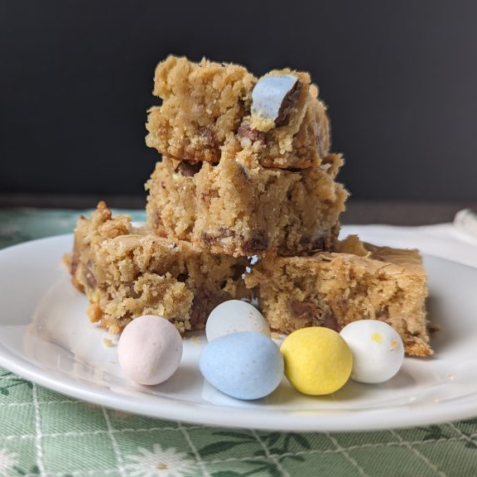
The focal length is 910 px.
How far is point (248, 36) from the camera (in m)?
0.548
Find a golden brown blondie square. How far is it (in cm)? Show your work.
Position in the image: (246, 204)
Edge pixels: (147, 199), (342, 209)
Size in pixels = √((342 − 147)² + (209 − 199)²) = 195 px
True size ≈ 6.4 cm
Distance from the camera = focal length × true size / size in pixels = 910 × 6.4 / 195 = 29.9 cm
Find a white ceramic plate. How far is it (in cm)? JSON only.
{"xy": [436, 387], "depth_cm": 24.3}
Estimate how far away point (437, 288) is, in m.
0.311
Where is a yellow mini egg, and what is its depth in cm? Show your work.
Position in the image: (316, 360)
Edge pixels: (288, 336), (344, 383)
Size in pixels = √((344 − 288)² + (383 − 336)²) = 73 px
True size ≈ 1.9 cm
Distance from the camera = focal length × true size / size in pixels = 910 × 1.9 / 73 = 23.7 cm
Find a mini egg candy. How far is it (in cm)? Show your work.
Position in the image: (243, 365)
Edge pixels: (199, 359), (283, 370)
Size in pixels = √((283 − 199)² + (370 − 359)²) = 85 px
True size ≈ 2.2 cm
Distance from the camera = focal length × true size / size in pixels = 910 × 2.2 / 85 = 23.6 cm
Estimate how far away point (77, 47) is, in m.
0.537
